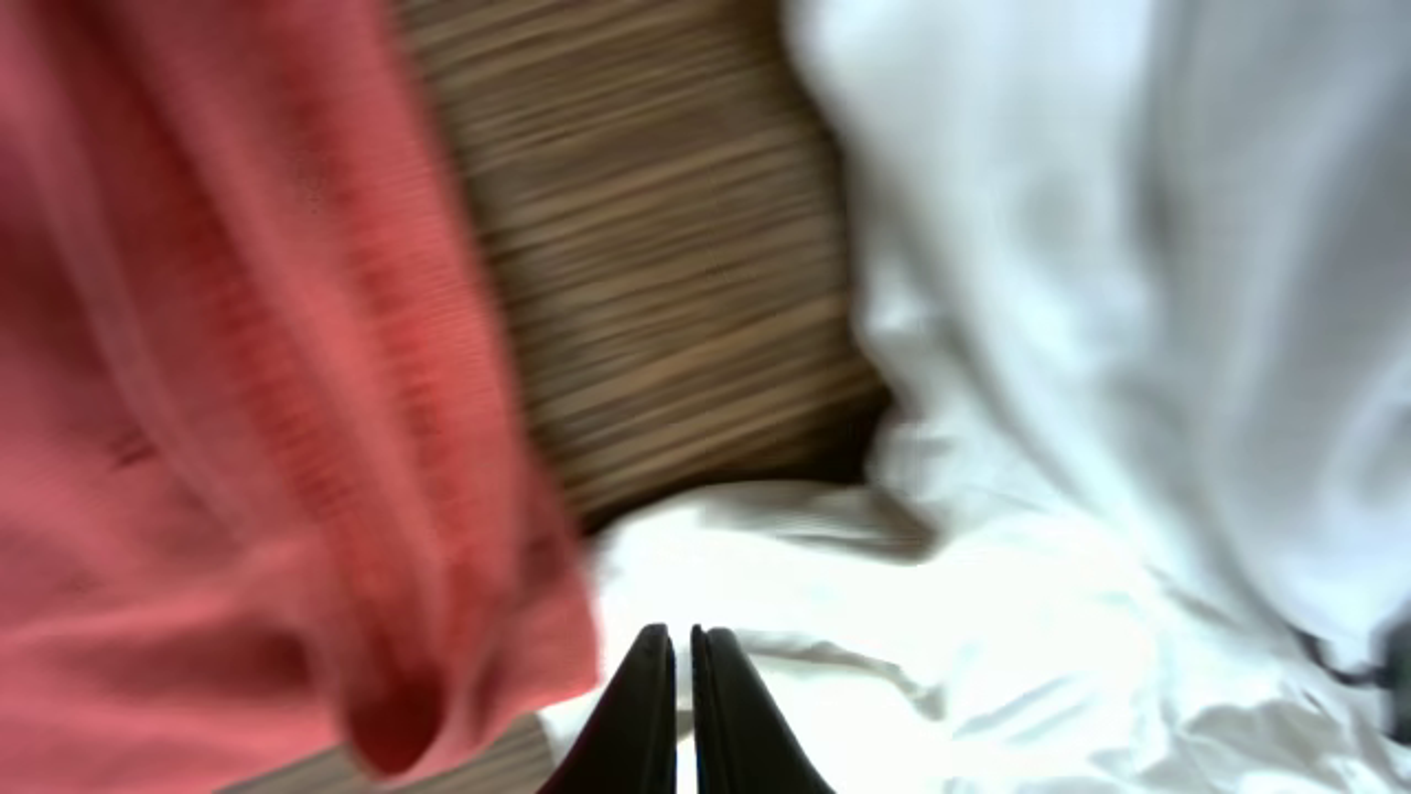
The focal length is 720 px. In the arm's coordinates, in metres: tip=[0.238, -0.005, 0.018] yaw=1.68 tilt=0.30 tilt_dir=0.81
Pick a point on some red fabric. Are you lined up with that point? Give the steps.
Red fabric: pixel (287, 532)
Where the gripper would land: (664, 503)
Gap right in the image ≈ -0.053 m
Gap up in the image ≈ 0.010 m (as if seen from straight overhead; perspective puts the point's pixel below the landing spot)
Image right, in the arm's axes = (cos(yaw), sin(yaw)) = (cos(1.68), sin(1.68)) = (-0.109, 0.994)
Image up, in the arm's axes = (-sin(yaw), cos(yaw)) = (-0.994, -0.109)
Move = gap right × image right + gap up × image up = -0.053 × (-0.109, 0.994) + 0.010 × (-0.994, -0.109) = (-0.004, -0.054) m
Goal = tip + move = (0.238, -0.005) + (-0.004, -0.054) = (0.234, -0.059) m
Length of the move = √((-0.004)² + (-0.054)²) = 0.054 m
Lined up (within 0.02 m)? 0.054 ≥ 0.02, so no
